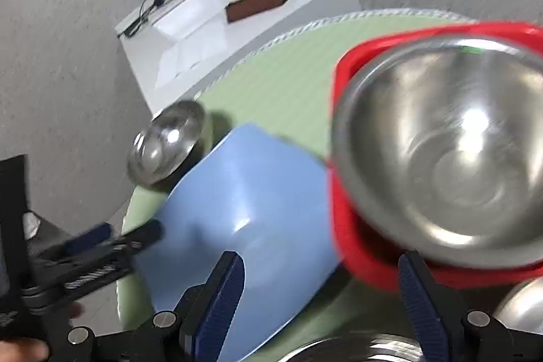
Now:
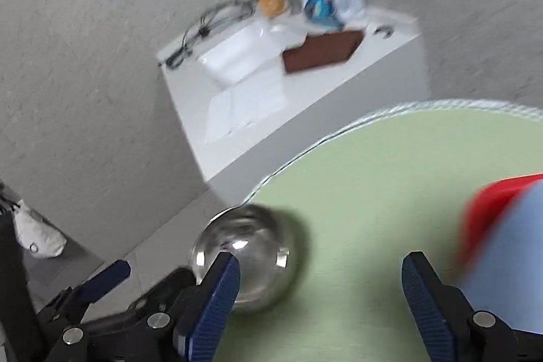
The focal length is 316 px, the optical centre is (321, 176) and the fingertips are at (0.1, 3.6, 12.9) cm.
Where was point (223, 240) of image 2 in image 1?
[158, 133]
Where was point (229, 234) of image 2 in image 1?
[164, 128]
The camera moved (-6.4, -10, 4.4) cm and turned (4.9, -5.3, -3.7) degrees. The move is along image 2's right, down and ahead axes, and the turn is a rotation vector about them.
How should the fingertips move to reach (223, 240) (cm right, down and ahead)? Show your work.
Same point in image 1: (158, 133)
Lens distortion: too large to triangulate
Depth by eye ≈ 33.7 cm
Right of the camera ≈ -11.1 cm
Down from the camera ≈ 7.2 cm
From the fingertips = (right, down, depth) - fingertips = (-11.1, 7.2, 33.7) - (0.1, 3.6, 12.9) = (-11.2, 3.6, 20.8) cm
Is that point where the fingertips would close? no
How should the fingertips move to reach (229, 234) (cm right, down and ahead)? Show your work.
Same point in image 1: (164, 128)
Lens distortion: too large to triangulate
Depth by eye ≈ 33.6 cm
Right of the camera ≈ -10.2 cm
Down from the camera ≈ 6.5 cm
From the fingertips = (right, down, depth) - fingertips = (-10.2, 6.5, 33.6) - (0.1, 3.6, 12.9) = (-10.3, 2.9, 20.7) cm
Is that point where the fingertips would close? no
